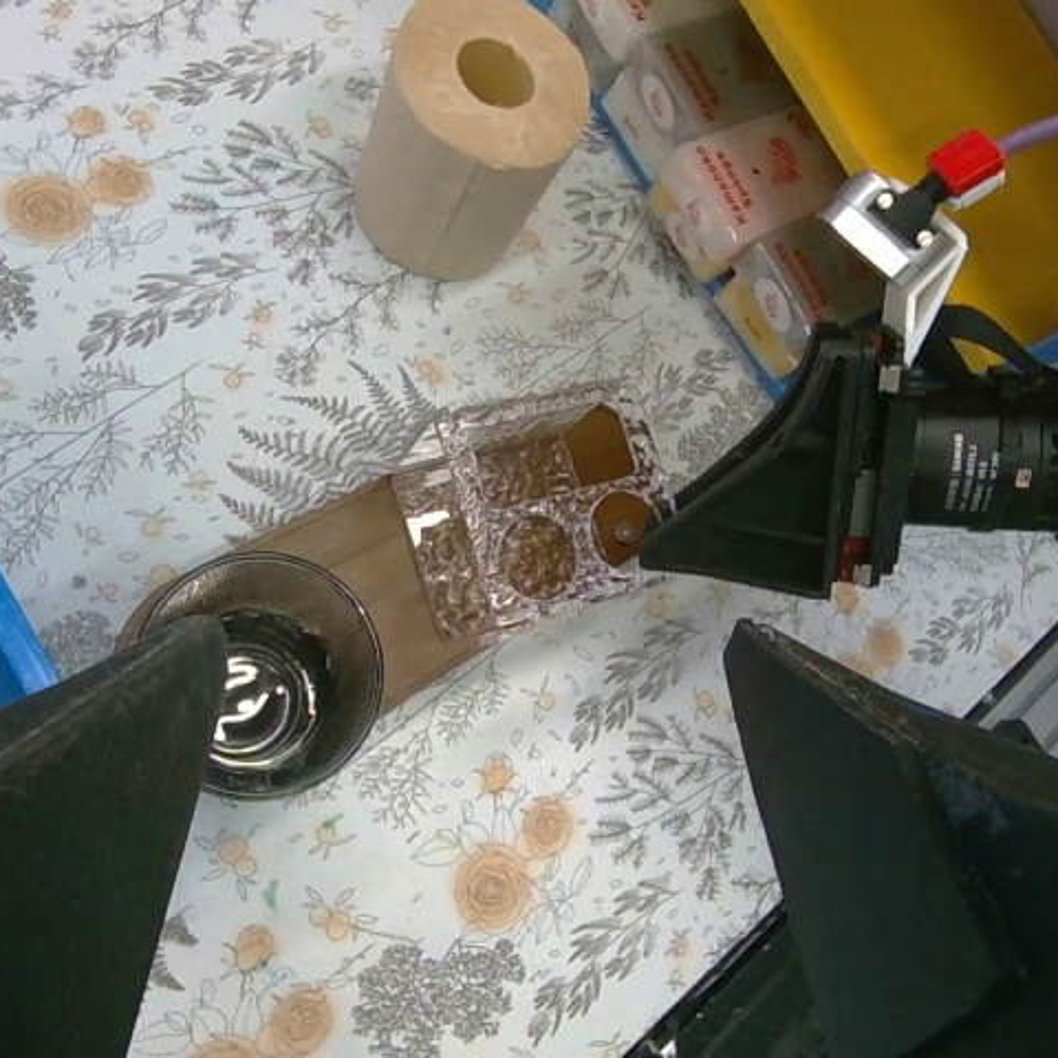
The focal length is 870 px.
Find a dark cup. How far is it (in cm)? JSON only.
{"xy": [305, 677], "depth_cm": 32.9}
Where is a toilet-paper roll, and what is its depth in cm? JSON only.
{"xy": [486, 100], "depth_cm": 44.9}
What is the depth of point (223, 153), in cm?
47.9
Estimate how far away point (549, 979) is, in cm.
42.9
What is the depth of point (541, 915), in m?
0.436
